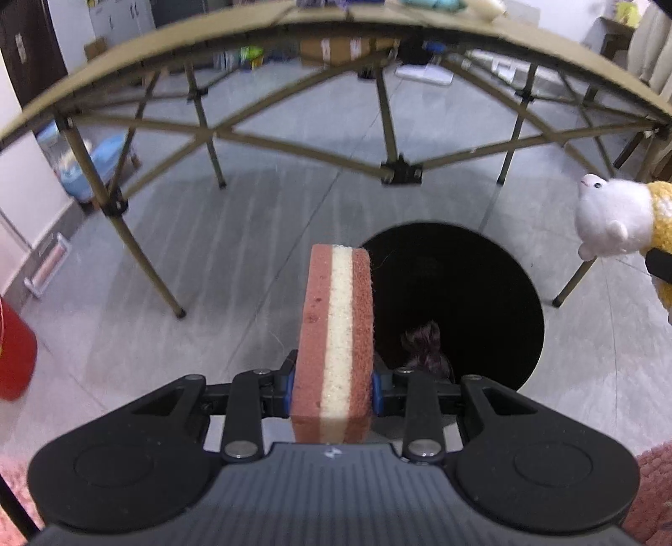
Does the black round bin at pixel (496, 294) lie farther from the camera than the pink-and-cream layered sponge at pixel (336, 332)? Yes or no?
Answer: yes
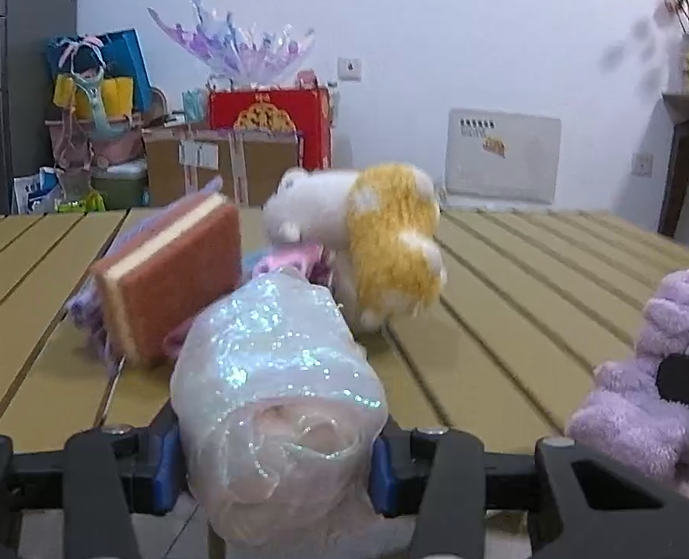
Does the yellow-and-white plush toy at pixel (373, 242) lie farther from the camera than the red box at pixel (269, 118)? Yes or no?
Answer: no
